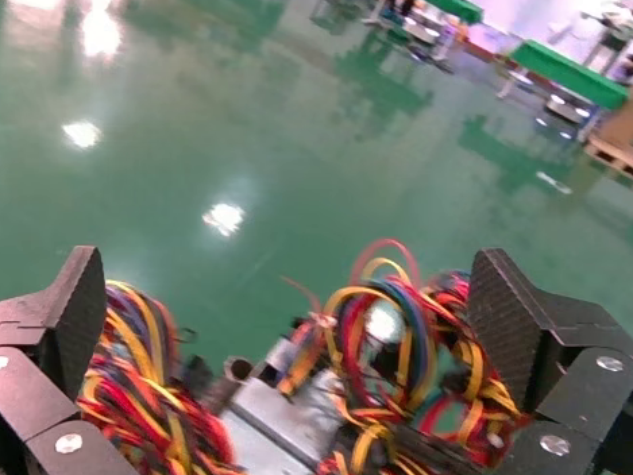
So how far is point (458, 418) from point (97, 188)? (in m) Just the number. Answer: 1.83
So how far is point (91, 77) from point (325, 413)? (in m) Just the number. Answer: 2.49
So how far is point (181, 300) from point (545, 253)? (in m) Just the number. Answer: 1.68
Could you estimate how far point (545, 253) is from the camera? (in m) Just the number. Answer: 2.66
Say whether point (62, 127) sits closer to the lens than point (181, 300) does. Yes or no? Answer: no
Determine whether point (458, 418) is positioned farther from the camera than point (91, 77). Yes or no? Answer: no
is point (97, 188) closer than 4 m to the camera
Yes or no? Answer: yes
